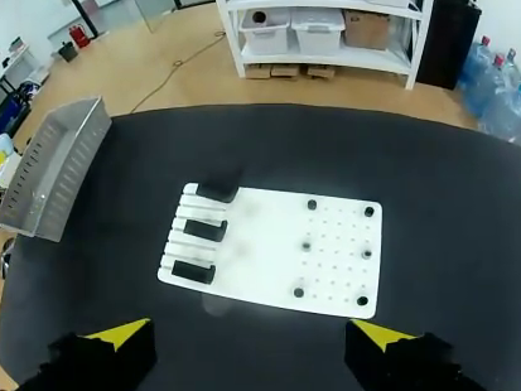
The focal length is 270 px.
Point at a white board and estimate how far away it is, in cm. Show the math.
Position in the image: (280, 249)
Edges: (265, 304), (279, 191)
Span in pixels = sqrt((279 - 265)^2 + (304 - 191)^2) = 114 px
Real span: about 15.6 cm
Distance from the camera = focal length * real span / span in pixels = 270 * 15.6 / 114 = 36.9 cm
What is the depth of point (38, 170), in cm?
51.2
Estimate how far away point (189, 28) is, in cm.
210.2
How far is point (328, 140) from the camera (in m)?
0.402
